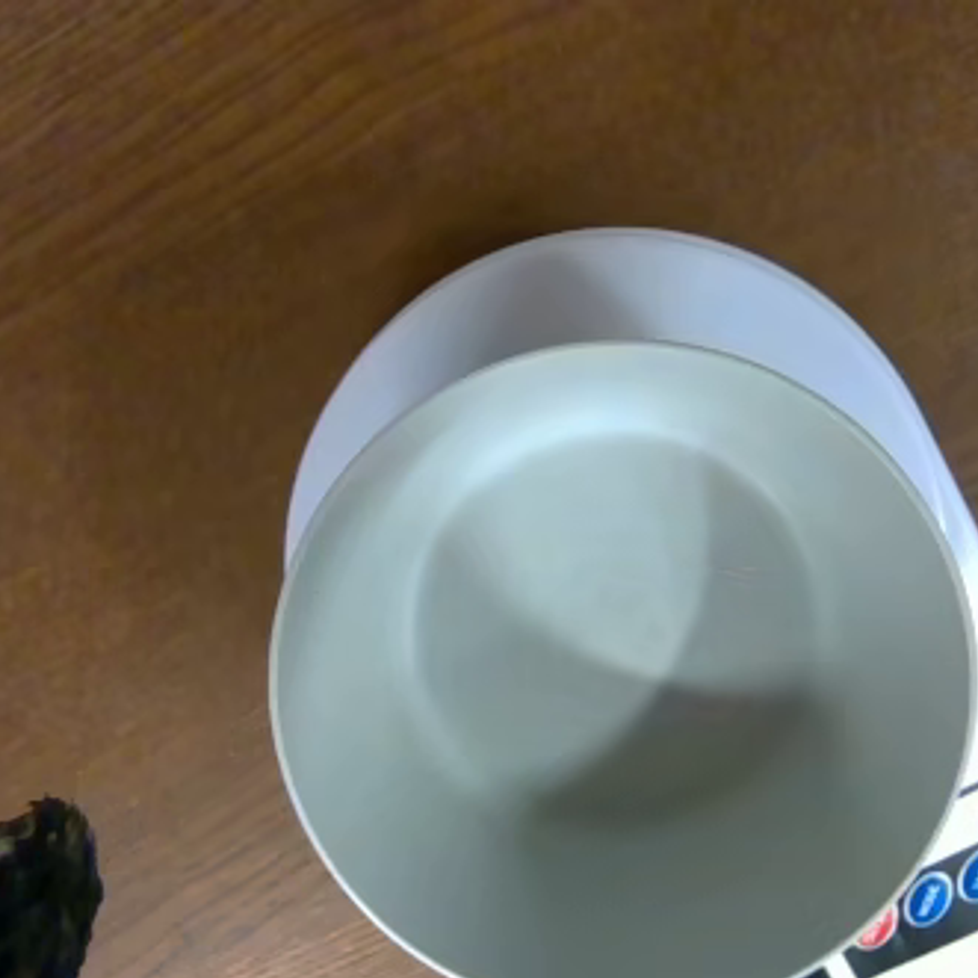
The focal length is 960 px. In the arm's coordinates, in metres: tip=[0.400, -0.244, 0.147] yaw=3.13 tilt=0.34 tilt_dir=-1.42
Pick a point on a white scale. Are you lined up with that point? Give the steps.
White scale: at (598, 282)
Going straight down, the gripper lands at: (588, 629)
Error right in the picture ≈ 0.001 m
Error up in the picture ≈ 0.073 m
Picture right, in the arm's axes = (cos(yaw), sin(yaw)) = (cos(3.13), sin(3.13)) = (-1.000, 0.012)
Picture up, in the arm's axes = (-sin(yaw), cos(yaw)) = (-0.012, -1.000)
Move = error right × picture right + error up × picture up = 0.001 × (-1.000, 0.012) + 0.073 × (-0.012, -1.000) = (-0.002, -0.073) m
Target = tip + move = (0.400, -0.244) + (-0.002, -0.073) = (0.398, -0.317) m
Length of the move = √((-0.002)² + (-0.073)²) = 0.073 m
Lined up (within 0.02 m)? 0.073 ≥ 0.02, so no
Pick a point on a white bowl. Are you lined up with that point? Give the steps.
White bowl: at (624, 648)
Going straight down, the gripper lands at: (588, 629)
Error right in the picture ≈ 0.008 m
Error up in the picture ≈ -0.004 m
Picture right, in the arm's axes = (cos(yaw), sin(yaw)) = (cos(3.13), sin(3.13)) = (-1.000, 0.012)
Picture up, in the arm's axes = (-sin(yaw), cos(yaw)) = (-0.012, -1.000)
Move = error right × picture right + error up × picture up = 0.008 × (-1.000, 0.012) + (-0.004) × (-0.012, -1.000) = (-0.008, 0.004) m
Target = tip + move = (0.400, -0.244) + (-0.008, 0.004) = (0.392, -0.240) m
Length of the move = √((-0.008)² + 0.004²) = 0.009 m
Lined up (within 0.02 m)? 0.009 < 0.02, so yes
